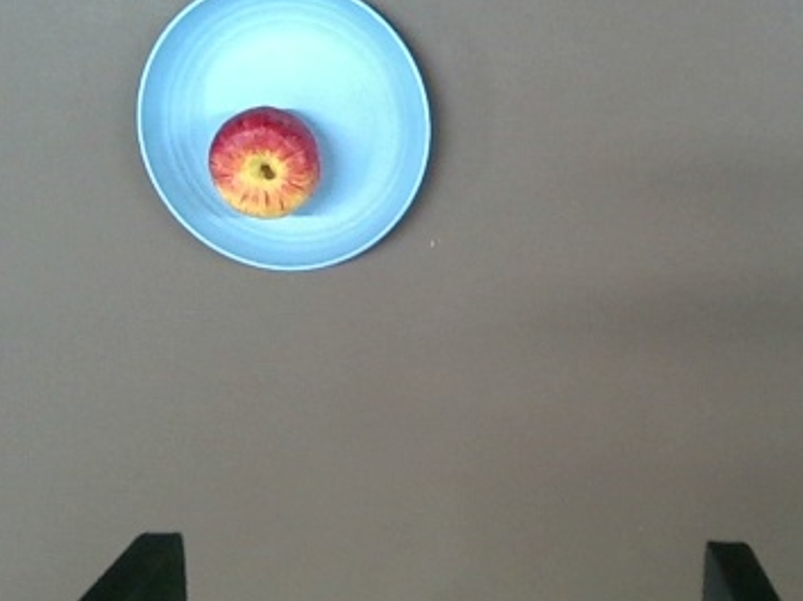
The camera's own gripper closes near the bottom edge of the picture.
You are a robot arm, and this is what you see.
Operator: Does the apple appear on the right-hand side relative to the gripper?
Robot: no
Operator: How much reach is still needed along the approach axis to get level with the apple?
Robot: about 0.407 m
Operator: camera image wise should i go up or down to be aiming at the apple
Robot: up
